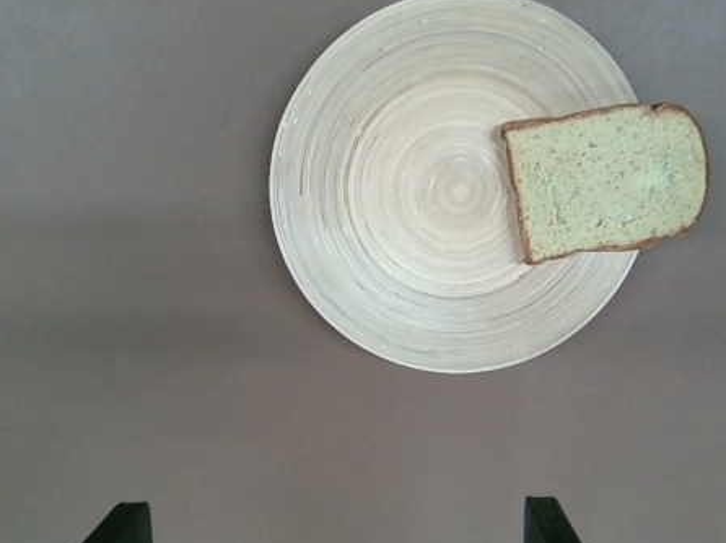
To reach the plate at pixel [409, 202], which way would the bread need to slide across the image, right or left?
Left.
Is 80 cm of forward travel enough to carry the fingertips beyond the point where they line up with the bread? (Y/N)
Y.
